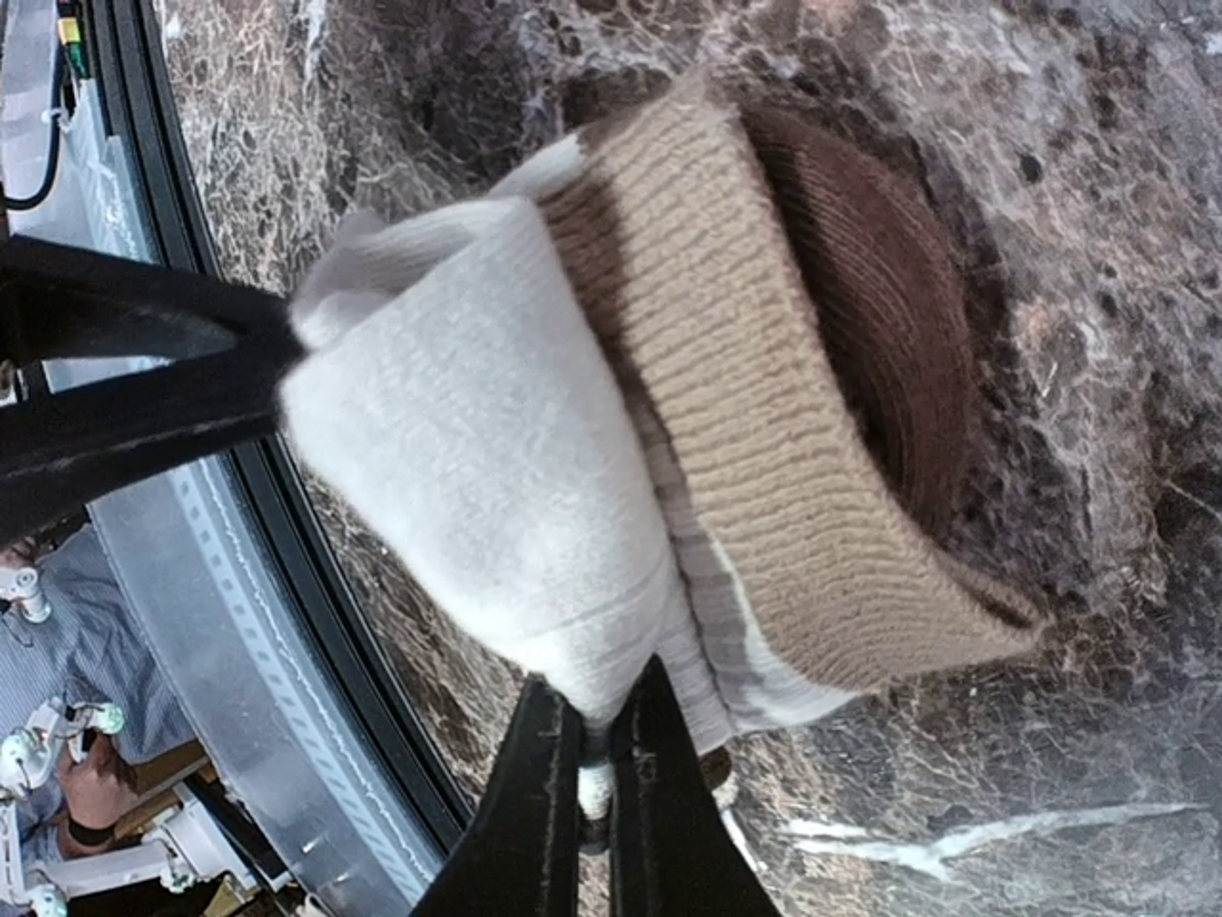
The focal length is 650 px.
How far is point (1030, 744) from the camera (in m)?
0.070
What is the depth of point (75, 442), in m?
0.052
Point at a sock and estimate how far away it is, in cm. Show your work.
Position in the image: (573, 478)
Edge pixels: (375, 530), (639, 448)
Size in pixels = √((639 - 375)² + (530 - 448)²) = 276 px
Real size ≈ 2.9 cm
Depth = focal length · real size / size in pixels = 650 · 2.9 / 276 = 6.8 cm
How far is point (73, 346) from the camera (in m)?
0.072
